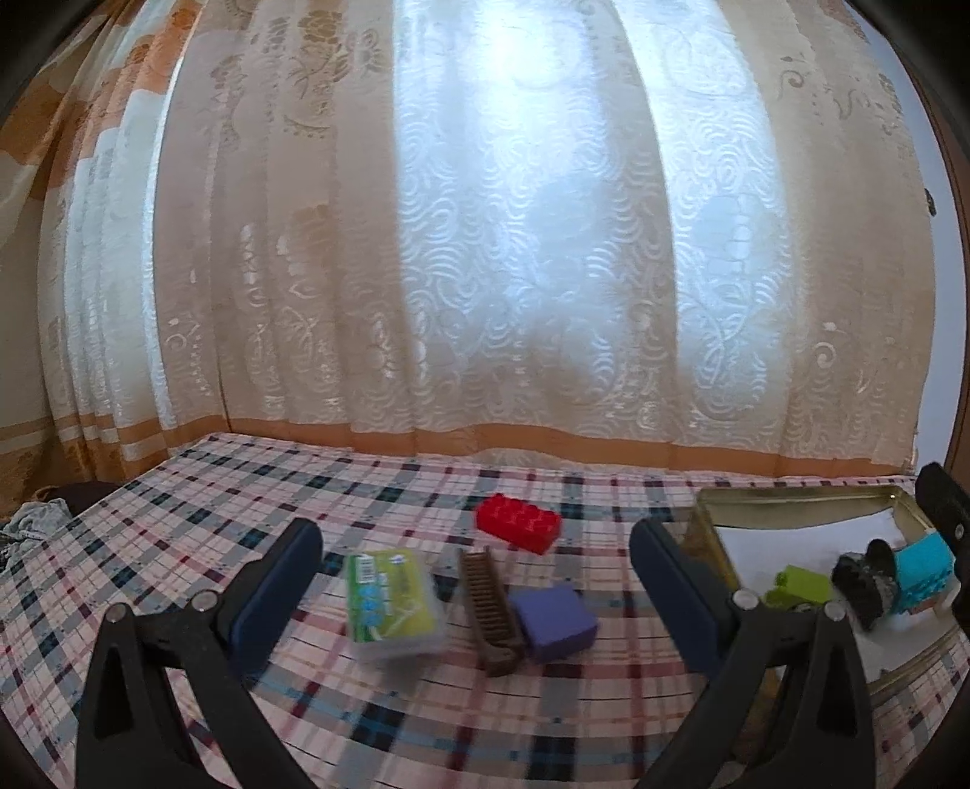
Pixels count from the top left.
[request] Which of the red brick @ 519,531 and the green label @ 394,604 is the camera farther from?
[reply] Probably the red brick.
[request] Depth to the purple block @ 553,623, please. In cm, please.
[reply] 18 centimetres, roughly.
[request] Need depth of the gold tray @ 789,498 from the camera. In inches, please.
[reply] 9 inches or so.
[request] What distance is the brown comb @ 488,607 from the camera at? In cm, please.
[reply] Roughly 19 centimetres.
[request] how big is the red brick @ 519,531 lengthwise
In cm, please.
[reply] I make the red brick @ 519,531 about 7 centimetres.
